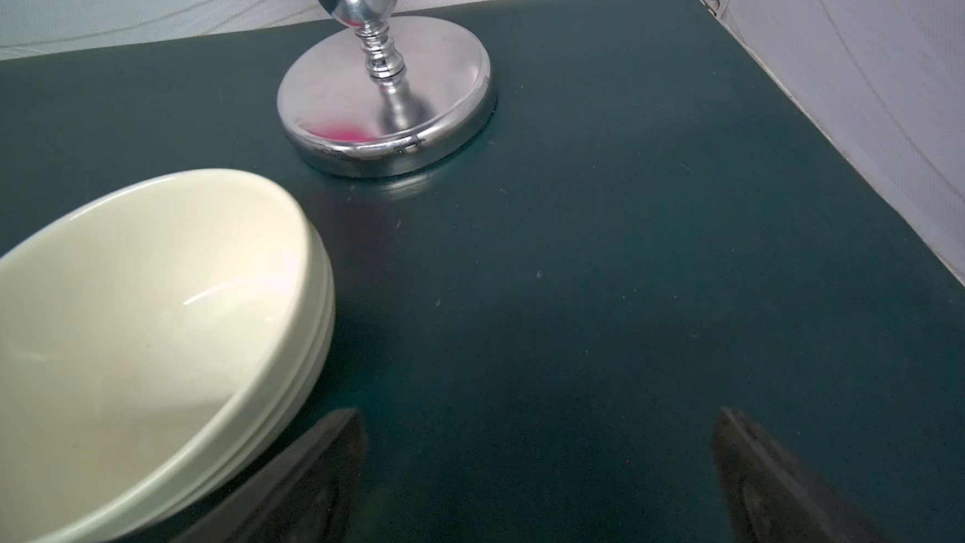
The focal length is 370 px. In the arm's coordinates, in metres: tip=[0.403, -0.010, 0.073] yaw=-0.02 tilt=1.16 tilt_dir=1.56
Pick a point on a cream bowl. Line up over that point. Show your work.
Cream bowl: pixel (162, 303)
Where the gripper would land: (528, 476)
Gap right in the image ≈ -0.157 m
Gap up in the image ≈ 0.054 m
Image right, in the arm's axes = (cos(yaw), sin(yaw)) = (cos(-0.02), sin(-0.02)) = (1.000, -0.020)
Image up, in the arm's axes = (-sin(yaw), cos(yaw)) = (0.020, 1.000)
Move = gap right × image right + gap up × image up = -0.157 × (1.000, -0.020) + 0.054 × (0.020, 1.000) = (-0.156, 0.057) m
Goal = tip + move = (0.403, -0.010) + (-0.156, 0.057) = (0.247, 0.047) m
Length of the move = √((-0.156)² + 0.057²) = 0.166 m
Lined up before moving (within 0.02 m)? 0.166 ≥ 0.02, so no
